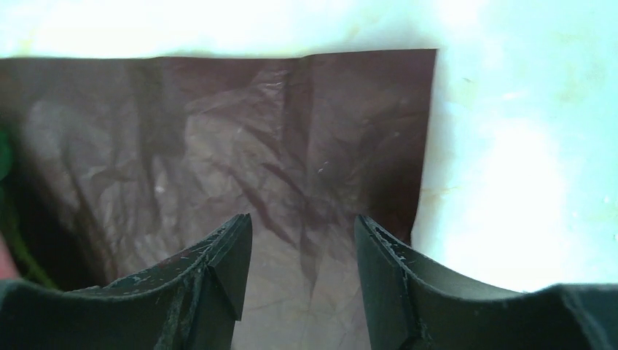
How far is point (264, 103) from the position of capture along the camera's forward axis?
182mm

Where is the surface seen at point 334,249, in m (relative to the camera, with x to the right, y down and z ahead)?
(0.014, 0.041, 0.180)

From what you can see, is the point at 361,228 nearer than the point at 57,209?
Yes

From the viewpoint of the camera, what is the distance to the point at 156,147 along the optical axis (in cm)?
22.0

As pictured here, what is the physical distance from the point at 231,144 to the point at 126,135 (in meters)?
0.093

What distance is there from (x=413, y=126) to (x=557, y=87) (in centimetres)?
5.9

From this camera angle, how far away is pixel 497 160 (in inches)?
5.57

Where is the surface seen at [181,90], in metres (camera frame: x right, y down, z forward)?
(-0.083, -0.057, 0.204)

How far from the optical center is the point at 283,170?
7.26 inches

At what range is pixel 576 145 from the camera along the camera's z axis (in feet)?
0.425

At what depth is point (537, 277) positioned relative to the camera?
5.61 inches

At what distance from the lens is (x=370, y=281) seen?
112 millimetres

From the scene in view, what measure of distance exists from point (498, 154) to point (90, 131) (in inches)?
10.96

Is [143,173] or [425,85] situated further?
[143,173]

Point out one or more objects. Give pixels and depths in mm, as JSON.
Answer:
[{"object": "pale table", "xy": [525, 146], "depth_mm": 137}]

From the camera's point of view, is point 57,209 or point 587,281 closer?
point 587,281

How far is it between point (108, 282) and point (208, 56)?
20.4 cm

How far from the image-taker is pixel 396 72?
0.152m
